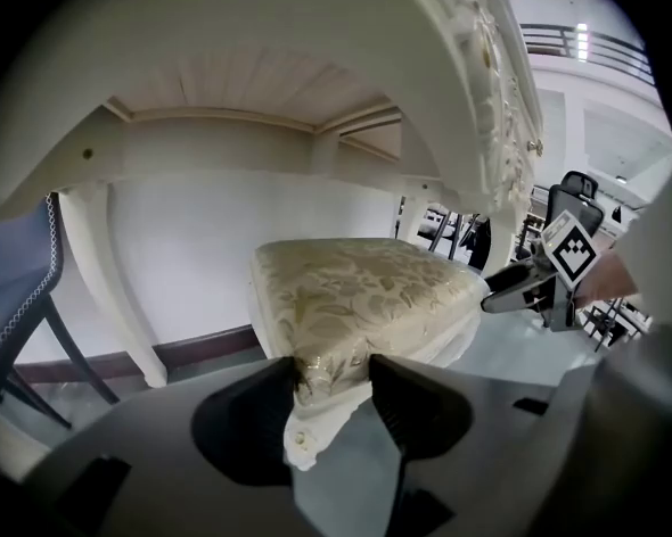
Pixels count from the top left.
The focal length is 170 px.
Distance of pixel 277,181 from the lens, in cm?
About 37.0 cm
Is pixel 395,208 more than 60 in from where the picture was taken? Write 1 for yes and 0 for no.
0
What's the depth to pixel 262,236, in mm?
About 410 mm
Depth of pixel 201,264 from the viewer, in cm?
About 33.8 cm
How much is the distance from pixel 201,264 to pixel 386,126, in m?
About 0.460 m
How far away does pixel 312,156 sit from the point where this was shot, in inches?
About 13.0 in
